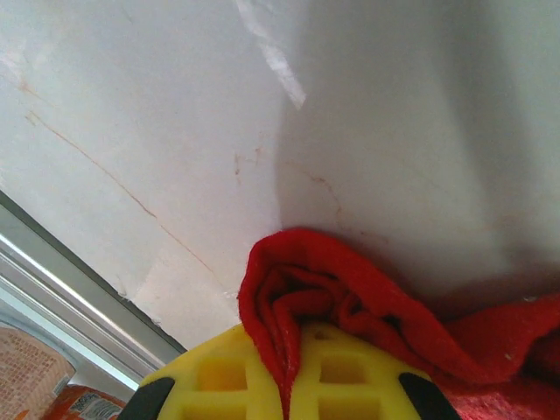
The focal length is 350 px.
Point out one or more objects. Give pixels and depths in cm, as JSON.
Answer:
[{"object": "rail", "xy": [53, 280], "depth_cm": 15.4}, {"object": "red sock", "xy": [350, 292], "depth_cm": 8.0}]

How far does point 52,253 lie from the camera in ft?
0.497

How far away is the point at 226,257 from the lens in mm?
96

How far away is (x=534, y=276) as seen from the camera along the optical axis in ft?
0.219

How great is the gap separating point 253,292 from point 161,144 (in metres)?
0.039

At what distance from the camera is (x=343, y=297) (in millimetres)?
81

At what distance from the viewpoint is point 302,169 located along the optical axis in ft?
0.222

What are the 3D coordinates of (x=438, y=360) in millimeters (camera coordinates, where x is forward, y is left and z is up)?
(71, -33, -31)

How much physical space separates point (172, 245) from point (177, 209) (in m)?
0.017

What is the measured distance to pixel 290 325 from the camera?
0.250ft

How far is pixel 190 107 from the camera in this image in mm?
66

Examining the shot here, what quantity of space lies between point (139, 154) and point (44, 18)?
30mm

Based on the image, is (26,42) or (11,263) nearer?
(26,42)

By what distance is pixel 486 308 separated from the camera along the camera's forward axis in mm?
76

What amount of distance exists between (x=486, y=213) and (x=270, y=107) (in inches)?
1.68

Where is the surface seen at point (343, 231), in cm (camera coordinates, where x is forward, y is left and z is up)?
(7.5, -1.4, -0.5)

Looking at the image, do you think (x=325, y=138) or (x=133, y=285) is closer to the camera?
(x=325, y=138)
